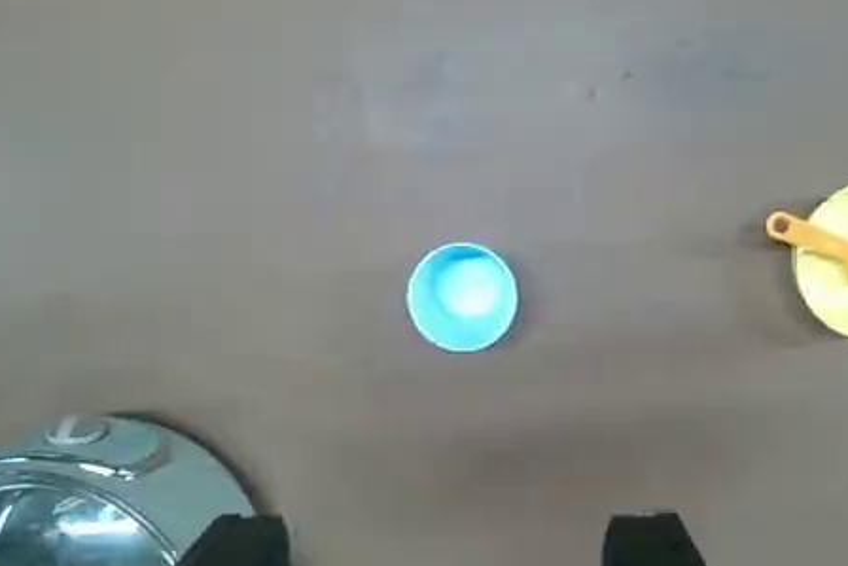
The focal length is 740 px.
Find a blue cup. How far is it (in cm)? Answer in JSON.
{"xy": [462, 294], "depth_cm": 58.2}
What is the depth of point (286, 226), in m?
0.590
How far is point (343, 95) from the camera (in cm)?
57.5
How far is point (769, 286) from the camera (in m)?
0.587
